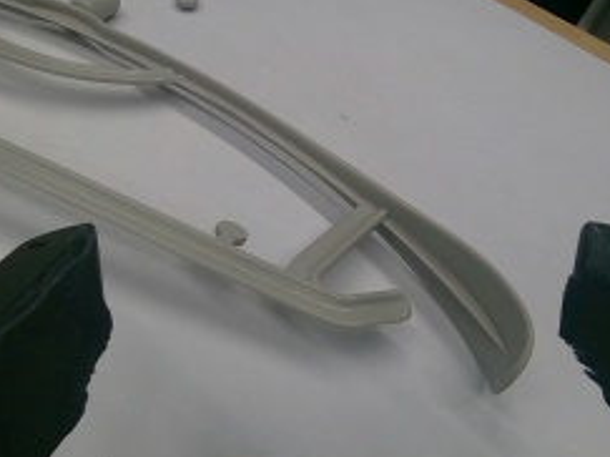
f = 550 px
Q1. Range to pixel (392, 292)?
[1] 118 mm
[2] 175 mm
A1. 2

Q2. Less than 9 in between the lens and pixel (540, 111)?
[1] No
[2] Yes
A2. 1

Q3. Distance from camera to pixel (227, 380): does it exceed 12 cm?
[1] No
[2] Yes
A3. 2

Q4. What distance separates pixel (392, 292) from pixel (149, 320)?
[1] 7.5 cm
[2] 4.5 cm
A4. 1

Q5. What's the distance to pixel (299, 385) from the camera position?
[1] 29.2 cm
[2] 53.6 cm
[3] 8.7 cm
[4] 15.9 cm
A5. 4

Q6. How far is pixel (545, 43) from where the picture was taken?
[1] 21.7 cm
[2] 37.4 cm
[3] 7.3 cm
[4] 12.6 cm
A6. 2

